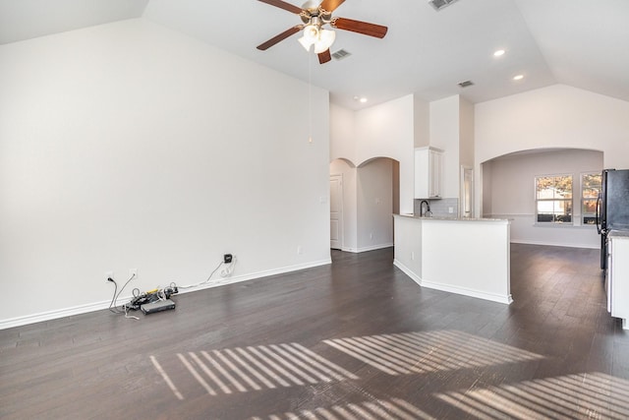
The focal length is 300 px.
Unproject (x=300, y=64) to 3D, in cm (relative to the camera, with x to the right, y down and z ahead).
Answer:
(-23, -235, 481)

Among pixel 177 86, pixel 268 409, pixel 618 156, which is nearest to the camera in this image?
pixel 268 409

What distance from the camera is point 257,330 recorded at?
111 inches

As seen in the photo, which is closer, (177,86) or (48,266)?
(48,266)

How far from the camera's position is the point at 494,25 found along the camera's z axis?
3.80 metres

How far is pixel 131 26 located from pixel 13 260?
2910mm

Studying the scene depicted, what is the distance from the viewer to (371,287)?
13.7 feet

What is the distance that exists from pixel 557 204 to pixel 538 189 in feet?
1.91

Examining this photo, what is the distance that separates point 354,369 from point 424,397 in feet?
1.62

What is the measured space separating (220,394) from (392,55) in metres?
4.78

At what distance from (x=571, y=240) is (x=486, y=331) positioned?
698 cm

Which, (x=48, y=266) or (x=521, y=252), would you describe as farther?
(x=521, y=252)

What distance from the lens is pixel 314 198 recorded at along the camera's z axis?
562cm

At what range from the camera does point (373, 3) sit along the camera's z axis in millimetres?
3344

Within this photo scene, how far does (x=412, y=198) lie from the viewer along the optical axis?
6.29 m

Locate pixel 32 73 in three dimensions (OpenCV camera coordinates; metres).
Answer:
(-2.88, -1.40, 3.04)

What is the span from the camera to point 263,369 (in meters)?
2.15

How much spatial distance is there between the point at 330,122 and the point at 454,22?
3.13 meters

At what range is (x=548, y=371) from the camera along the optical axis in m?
2.06

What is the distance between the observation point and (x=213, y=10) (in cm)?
350

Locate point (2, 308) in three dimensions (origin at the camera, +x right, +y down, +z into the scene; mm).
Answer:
(-3077, 969, 2934)

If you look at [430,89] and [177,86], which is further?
[430,89]

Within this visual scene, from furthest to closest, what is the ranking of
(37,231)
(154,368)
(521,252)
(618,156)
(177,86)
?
(521,252)
(618,156)
(177,86)
(37,231)
(154,368)
